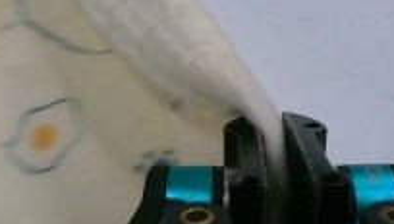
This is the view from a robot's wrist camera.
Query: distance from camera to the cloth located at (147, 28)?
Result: 156 millimeters
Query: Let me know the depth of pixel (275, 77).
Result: 173 millimeters
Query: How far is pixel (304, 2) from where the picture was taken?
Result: 199 millimeters
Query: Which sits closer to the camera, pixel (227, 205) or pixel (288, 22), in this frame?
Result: pixel (227, 205)
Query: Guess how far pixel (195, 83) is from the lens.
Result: 138 millimeters
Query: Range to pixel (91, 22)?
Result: 184 millimeters
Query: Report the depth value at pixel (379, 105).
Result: 163 millimeters
